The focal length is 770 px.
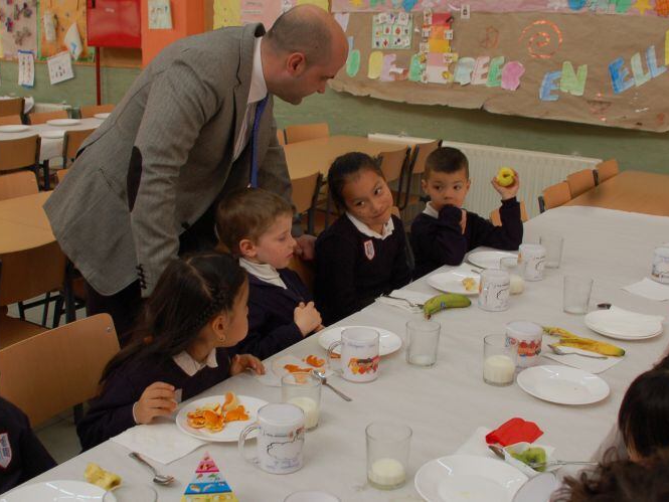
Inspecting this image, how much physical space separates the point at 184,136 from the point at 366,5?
4.35m

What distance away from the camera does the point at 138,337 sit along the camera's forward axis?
180 cm

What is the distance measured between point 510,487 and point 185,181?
4.70 feet

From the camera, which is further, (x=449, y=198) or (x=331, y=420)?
(x=449, y=198)

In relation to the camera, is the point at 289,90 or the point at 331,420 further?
the point at 289,90

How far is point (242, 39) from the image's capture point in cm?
225

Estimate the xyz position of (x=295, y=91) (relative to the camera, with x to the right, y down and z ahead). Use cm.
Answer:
(-12, -49, 235)

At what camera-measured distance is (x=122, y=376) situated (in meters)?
1.76

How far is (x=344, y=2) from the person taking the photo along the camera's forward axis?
20.4 ft

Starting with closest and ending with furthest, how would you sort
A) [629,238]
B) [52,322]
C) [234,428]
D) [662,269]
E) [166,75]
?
[234,428] < [166,75] < [662,269] < [629,238] < [52,322]

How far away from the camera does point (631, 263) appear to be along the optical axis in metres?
2.95

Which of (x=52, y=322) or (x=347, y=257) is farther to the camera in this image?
(x=52, y=322)

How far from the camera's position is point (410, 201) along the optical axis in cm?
586

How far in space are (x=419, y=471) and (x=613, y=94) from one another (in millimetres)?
4427

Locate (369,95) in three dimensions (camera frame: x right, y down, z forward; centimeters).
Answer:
(29, -129, 634)

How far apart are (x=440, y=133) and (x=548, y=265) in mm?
3414

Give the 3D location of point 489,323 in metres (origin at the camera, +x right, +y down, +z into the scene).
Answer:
(0.46, 0.21, 2.26)

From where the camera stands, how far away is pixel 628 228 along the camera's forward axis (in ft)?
11.4

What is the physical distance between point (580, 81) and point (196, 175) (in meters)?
3.74

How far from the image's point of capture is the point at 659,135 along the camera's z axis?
514 centimetres

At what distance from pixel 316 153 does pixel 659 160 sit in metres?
2.33

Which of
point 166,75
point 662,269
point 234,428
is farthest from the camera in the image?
point 662,269

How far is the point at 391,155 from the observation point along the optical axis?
5053 mm
